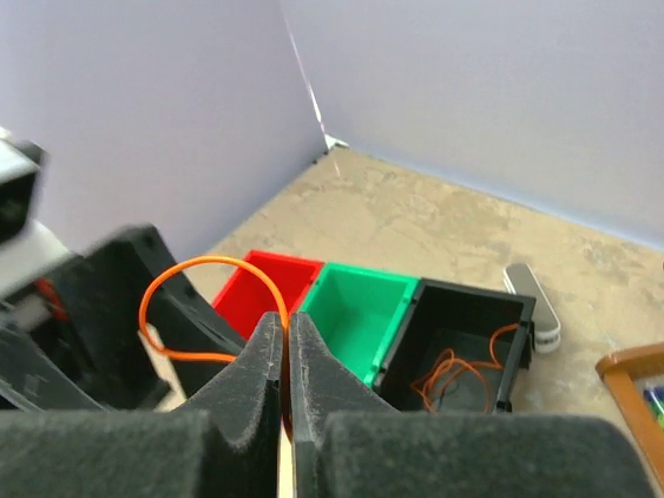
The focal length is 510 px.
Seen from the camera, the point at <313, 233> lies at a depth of 80.6 centimetres.
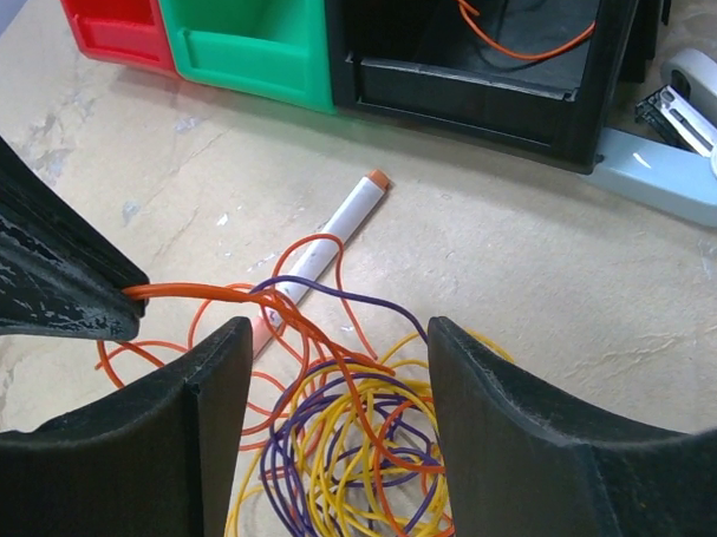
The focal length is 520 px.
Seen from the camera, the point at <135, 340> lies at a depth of 30.0 centimetres.
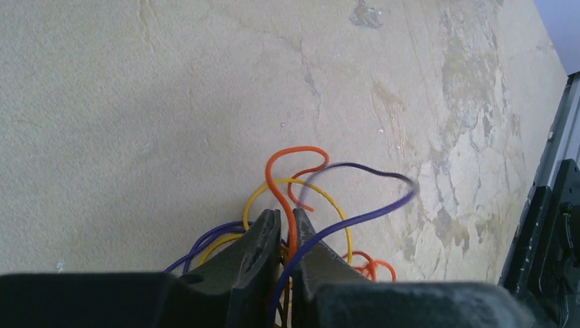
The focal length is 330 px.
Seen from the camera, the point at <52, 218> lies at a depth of 12.3 centimetres.
